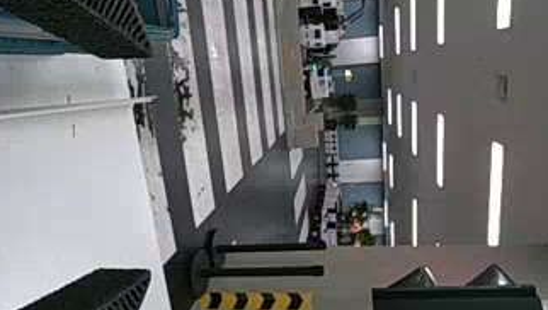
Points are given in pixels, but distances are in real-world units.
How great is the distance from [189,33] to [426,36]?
555.5 centimetres

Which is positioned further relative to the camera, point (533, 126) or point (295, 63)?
point (295, 63)

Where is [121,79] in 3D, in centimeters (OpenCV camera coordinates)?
(-23.6, -11.8, 58.4)

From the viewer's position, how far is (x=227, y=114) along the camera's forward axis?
345.5 cm

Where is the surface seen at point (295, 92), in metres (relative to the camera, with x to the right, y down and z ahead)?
(0.404, -1.173, 7.000)

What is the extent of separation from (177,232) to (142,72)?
3.256 ft

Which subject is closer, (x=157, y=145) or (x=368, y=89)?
(x=157, y=145)

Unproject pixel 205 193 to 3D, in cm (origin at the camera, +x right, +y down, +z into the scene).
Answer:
(-51.9, 29.0, 280.8)

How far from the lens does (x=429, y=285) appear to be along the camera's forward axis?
5.789 feet

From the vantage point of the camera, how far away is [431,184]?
685.3cm

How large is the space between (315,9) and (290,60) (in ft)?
8.100

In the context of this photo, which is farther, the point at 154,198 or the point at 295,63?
the point at 295,63

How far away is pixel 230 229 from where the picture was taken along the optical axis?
3.350m

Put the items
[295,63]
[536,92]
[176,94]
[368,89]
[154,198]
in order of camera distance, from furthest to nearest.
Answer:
[368,89], [295,63], [536,92], [176,94], [154,198]

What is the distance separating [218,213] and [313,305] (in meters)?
1.100

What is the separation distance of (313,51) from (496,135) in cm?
662.8

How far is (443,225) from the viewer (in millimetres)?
6069

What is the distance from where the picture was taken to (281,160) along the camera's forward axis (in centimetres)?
596.0

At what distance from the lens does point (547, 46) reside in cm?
284.5

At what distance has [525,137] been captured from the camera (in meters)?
3.233

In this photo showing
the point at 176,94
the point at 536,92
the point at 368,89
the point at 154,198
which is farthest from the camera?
the point at 368,89

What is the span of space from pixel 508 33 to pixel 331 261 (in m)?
2.812

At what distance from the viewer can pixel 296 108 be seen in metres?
6.991
